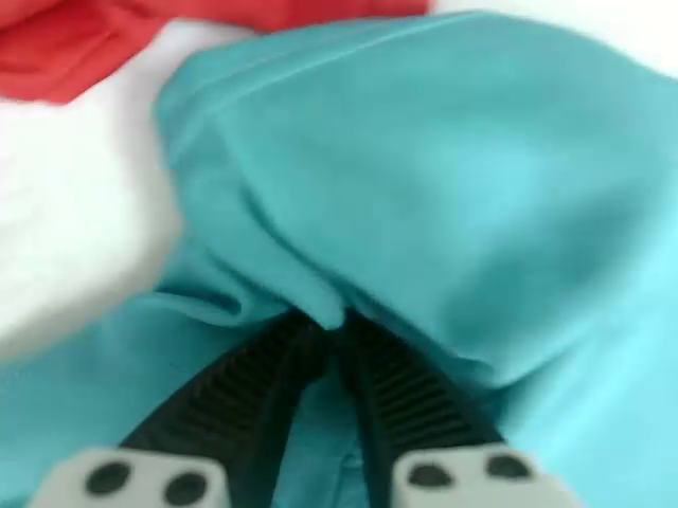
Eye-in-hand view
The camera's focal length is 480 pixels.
Looking through the camera, the spot at (89,309) is about 13.4 cm away.
The distance separating the spot at (575,177) and the spot at (270,209) is roughly 8.2 cm.
A straight line from the spot at (557,253) to the spot at (137,33) would be 12.6 cm long.
Looking through the camera, the spot at (270,209) is about 12.9 cm away.
From the viewpoint of this photo, the spot at (550,195) is 12.9 cm away.
Measured from the camera, the spot at (557,253) is 12.7 cm away.
The spot at (137,33) lies at roughly 12.7 cm from the camera.
